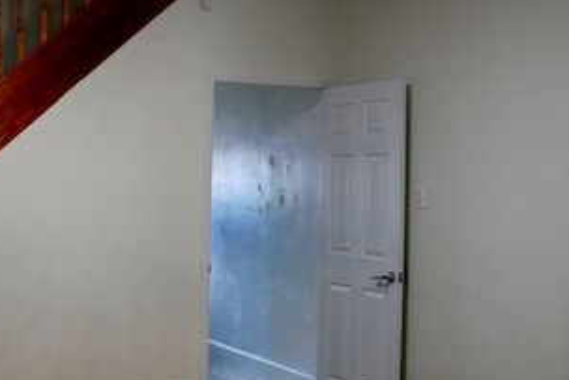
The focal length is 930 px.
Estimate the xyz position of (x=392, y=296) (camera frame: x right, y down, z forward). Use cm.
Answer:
(61, 61, 540)

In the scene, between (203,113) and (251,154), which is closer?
(203,113)

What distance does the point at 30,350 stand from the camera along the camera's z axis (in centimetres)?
510

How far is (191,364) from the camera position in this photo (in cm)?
556

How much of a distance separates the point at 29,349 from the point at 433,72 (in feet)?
9.00

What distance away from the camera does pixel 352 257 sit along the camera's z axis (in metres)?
5.71

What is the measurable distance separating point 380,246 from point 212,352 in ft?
7.96

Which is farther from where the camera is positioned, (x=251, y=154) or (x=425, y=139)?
(x=251, y=154)

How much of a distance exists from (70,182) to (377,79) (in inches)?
77.0

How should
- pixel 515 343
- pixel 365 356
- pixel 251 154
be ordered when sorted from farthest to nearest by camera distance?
pixel 251 154 → pixel 365 356 → pixel 515 343

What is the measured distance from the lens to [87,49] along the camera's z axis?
5209mm

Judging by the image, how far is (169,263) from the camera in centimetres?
552

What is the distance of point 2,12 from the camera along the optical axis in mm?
5597

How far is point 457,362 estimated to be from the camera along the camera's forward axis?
5062 millimetres

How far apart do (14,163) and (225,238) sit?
2.53 meters

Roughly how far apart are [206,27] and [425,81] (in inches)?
53.0

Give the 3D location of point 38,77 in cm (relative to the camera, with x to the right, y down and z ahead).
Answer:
(-137, -63, 507)

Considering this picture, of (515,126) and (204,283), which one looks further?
(204,283)

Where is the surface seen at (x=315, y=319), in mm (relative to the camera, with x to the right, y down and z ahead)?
(196, 838, 6092)

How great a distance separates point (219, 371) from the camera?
6882 mm

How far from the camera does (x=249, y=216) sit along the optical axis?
6.91m

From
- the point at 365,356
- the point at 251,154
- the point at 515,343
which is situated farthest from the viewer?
the point at 251,154

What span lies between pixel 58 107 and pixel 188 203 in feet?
3.21
